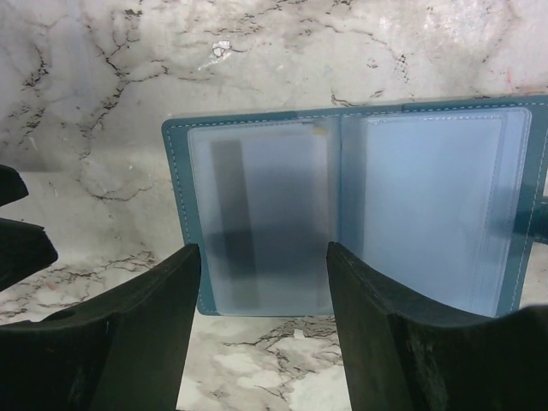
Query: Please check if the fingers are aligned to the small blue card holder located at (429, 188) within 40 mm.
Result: Nope
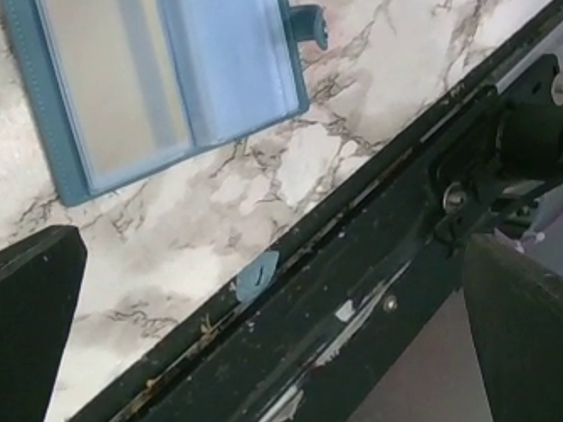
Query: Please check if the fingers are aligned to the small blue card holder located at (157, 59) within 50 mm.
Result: Nope
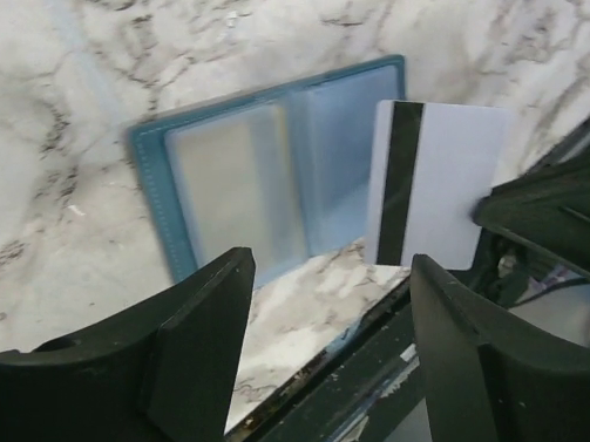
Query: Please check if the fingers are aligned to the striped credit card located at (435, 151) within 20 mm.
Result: Nope
